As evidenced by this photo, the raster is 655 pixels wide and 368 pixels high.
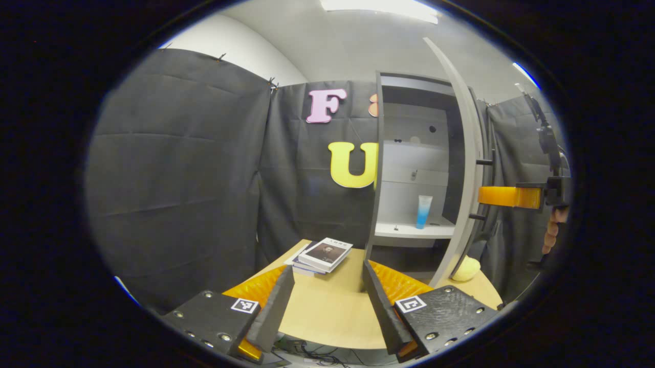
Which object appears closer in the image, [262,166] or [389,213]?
[389,213]

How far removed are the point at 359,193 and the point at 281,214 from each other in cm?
64.3

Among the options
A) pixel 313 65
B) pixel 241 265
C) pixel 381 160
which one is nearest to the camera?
pixel 381 160

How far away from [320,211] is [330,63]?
2856mm

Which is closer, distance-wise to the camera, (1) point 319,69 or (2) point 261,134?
(2) point 261,134

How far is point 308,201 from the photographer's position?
121.1 cm

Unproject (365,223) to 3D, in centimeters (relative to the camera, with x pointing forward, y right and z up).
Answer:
(111.6, 27.5, -29.5)

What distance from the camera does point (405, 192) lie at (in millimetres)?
802

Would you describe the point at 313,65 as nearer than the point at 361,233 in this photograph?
No

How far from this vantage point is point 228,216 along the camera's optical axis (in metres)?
0.984

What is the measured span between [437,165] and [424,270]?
0.607m

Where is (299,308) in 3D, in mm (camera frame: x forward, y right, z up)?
(474, -110, -554)

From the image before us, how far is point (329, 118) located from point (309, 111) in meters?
0.188

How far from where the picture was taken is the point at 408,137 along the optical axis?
2.509ft

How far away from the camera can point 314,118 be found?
1200 mm

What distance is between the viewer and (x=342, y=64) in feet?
6.829

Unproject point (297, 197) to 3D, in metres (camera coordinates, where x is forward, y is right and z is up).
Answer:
(1.234, -0.226, -0.090)

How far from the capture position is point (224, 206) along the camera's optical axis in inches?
37.90

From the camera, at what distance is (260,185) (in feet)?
4.198

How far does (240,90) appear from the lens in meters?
0.989

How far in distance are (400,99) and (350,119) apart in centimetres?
55.0

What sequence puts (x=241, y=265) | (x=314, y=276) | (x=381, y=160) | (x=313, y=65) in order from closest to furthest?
(x=381, y=160)
(x=314, y=276)
(x=241, y=265)
(x=313, y=65)

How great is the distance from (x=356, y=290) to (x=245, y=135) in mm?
1342
